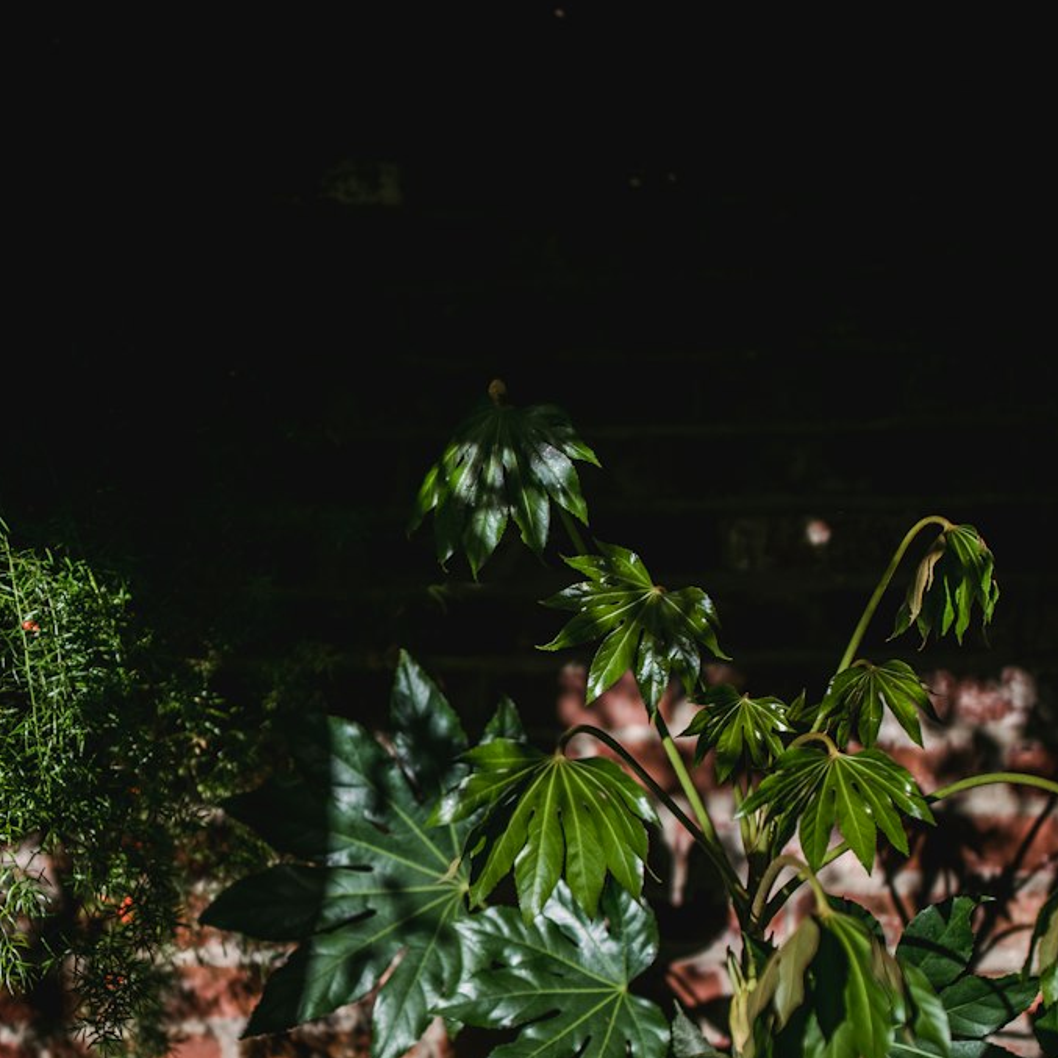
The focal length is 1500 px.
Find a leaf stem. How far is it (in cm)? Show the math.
Position in the image: (886, 585)
Edges: (816, 732), (929, 516)
Span in pixels = √((929 − 816)² + (732 − 516)²) = 244 px
True span ≈ 22.4 cm
Depth = focal length × true span / span in pixels = 1500 × 22.4 / 244 = 137.7 cm
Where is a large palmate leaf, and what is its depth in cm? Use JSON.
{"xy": [360, 874], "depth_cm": 147.6}
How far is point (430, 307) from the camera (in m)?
1.848
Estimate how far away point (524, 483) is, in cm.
142.9
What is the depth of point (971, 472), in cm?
186.3
